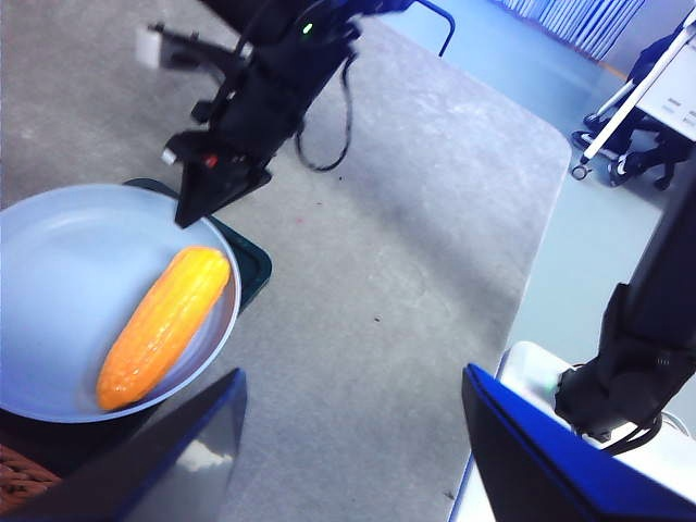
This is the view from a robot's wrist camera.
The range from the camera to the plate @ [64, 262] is 0.412 meters.
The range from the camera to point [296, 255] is 0.500 meters.
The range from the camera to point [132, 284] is 0.420 meters.
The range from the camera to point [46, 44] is 0.561 meters.
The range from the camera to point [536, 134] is 0.795 meters.
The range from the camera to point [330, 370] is 0.437 meters.
